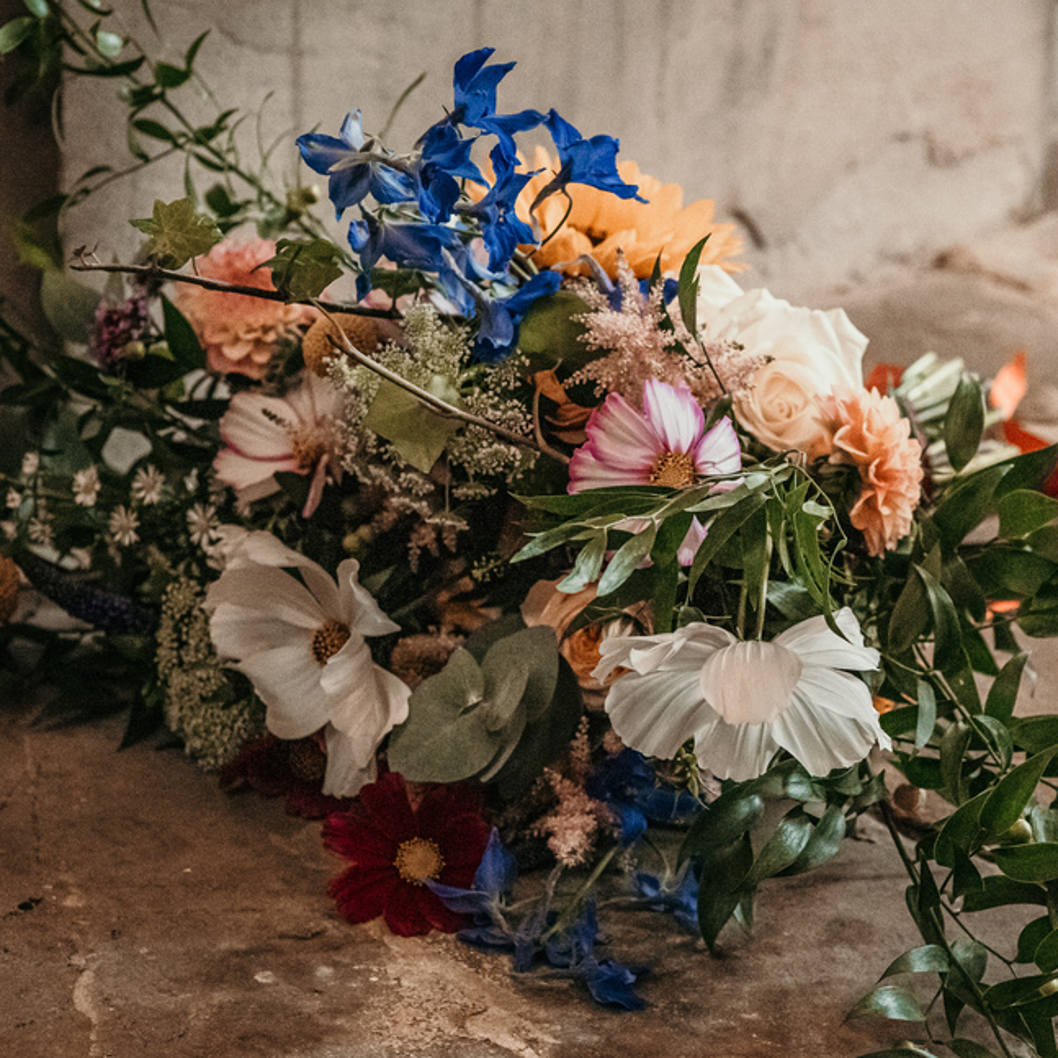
Input: What's nearer the camera in this picture, the white cosmos flower at (746,697) or the yellow-orange dahlia at (630,226)?
Output: the white cosmos flower
Input: What is the true length of the white cosmos flower at (746,697), not its size in pixels?
Output: 8.0 cm
Input: How far into the scene is the pink cosmos flower at (653,443), counting from the camera?
Output: 77.8 cm
